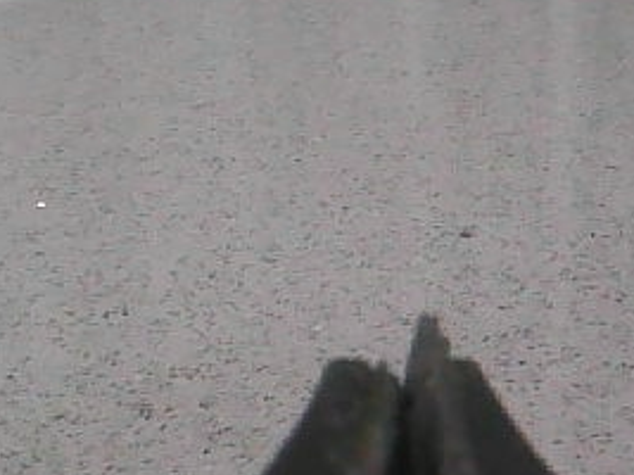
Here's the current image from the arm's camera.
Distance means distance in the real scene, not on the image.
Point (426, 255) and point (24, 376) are 15.9 cm apart.
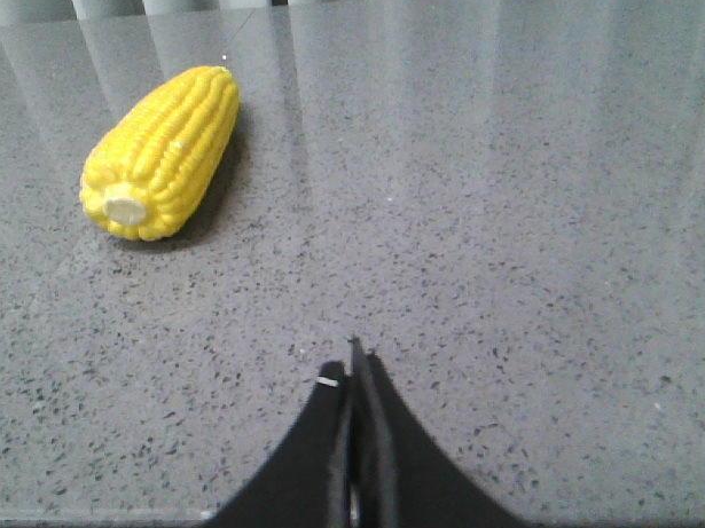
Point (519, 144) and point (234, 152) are 16.7 cm apart.
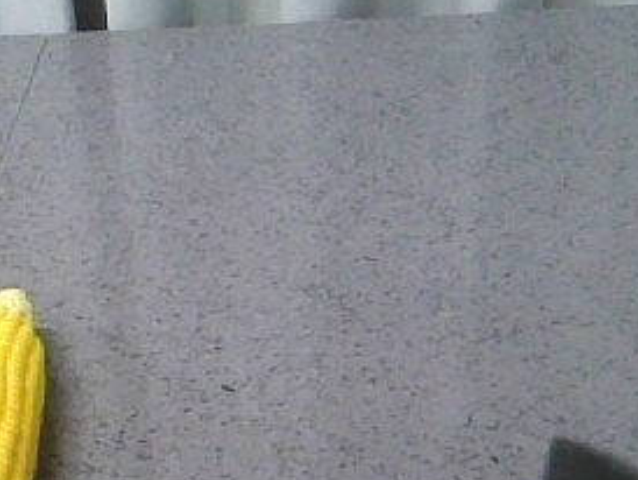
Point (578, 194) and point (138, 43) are 30.4 cm apart.
